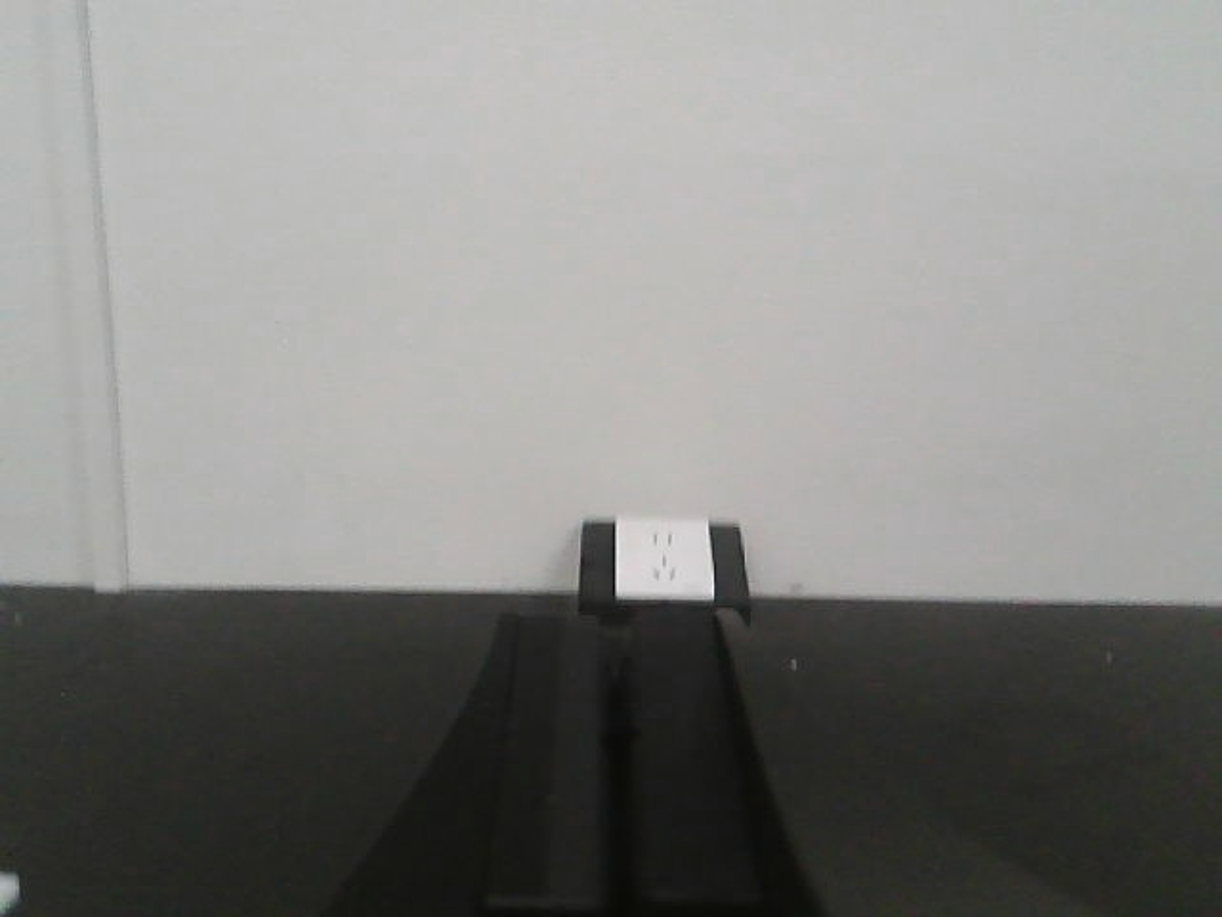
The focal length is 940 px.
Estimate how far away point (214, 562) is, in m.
0.892
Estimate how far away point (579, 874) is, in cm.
7.4
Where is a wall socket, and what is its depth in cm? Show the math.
Position in the image: (663, 554)
Endpoints: (615, 559), (711, 559)
Size in the image = 711 - 615 = 96 px
True size ≈ 8.5 cm
Depth = focal length × true size / size in the image = 940 × 8.5 / 96 = 83.2 cm
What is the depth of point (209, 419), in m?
0.869
